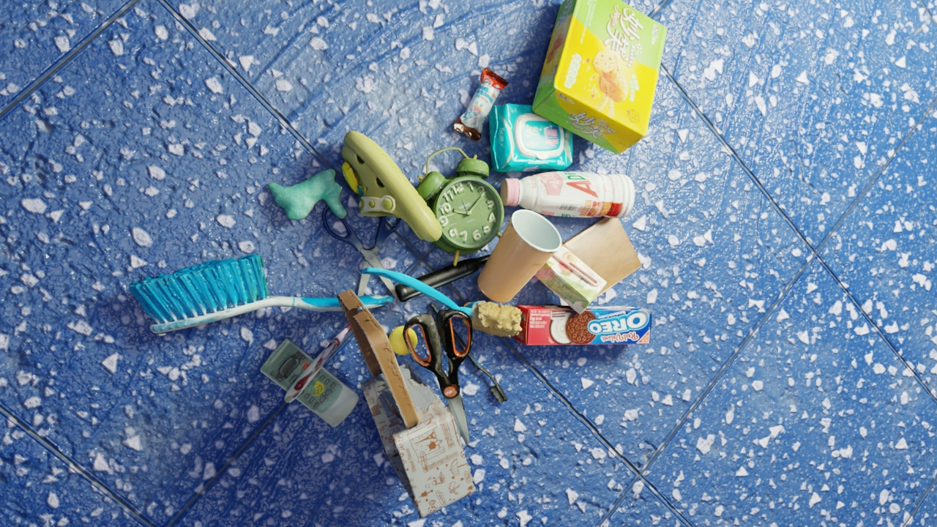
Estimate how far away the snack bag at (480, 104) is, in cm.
98.2
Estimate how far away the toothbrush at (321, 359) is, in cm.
91.2
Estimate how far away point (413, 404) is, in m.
0.808
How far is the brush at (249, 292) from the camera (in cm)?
87.9
